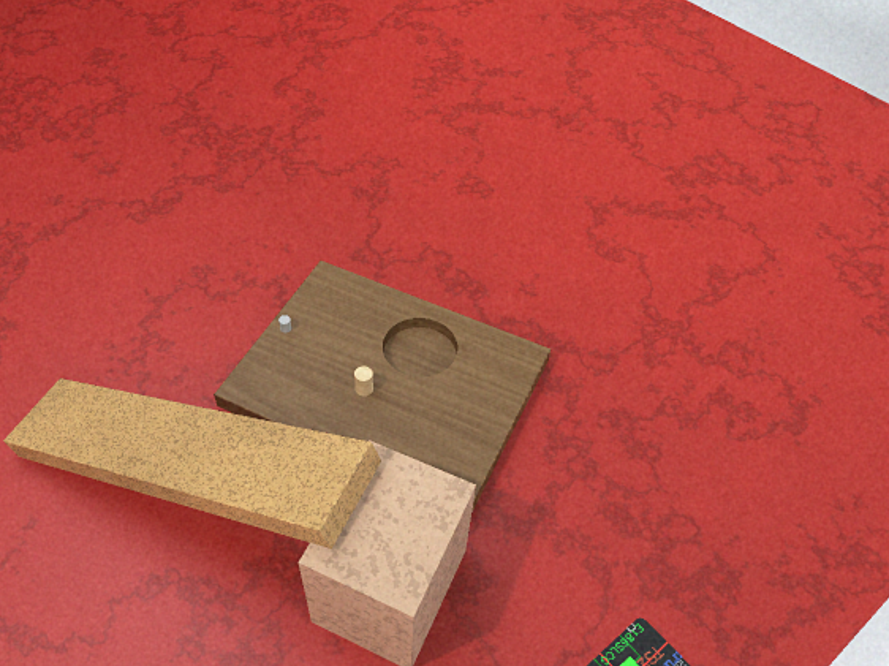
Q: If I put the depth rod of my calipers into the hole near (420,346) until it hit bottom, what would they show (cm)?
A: 0.9 cm
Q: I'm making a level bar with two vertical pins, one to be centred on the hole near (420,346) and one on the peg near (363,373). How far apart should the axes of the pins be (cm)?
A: 4.5 cm
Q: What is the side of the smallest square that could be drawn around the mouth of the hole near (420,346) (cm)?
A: 4.5 cm
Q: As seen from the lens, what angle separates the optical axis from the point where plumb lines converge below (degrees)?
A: 39°
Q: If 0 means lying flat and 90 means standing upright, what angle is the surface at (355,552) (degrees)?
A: 0°
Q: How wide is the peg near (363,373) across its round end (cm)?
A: 1.0 cm
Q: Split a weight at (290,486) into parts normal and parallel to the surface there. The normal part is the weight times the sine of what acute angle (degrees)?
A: 70°
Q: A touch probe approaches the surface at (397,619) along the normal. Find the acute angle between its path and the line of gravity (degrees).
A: 89°
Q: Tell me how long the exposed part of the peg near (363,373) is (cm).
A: 1.5 cm
